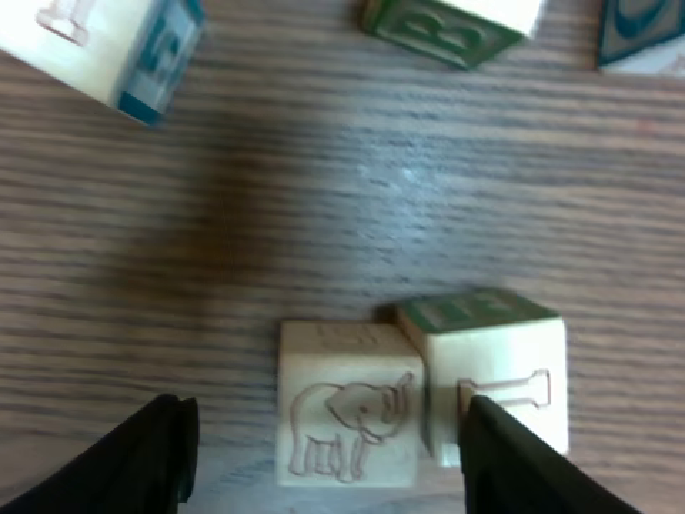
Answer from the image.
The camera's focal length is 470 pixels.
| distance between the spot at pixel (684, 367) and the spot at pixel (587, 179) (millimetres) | 64 |
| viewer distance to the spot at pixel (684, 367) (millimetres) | 141 |
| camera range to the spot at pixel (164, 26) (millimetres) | 92 |
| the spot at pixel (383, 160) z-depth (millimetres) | 123 |
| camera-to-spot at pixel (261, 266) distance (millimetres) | 124 |
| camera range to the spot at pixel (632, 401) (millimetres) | 141 |
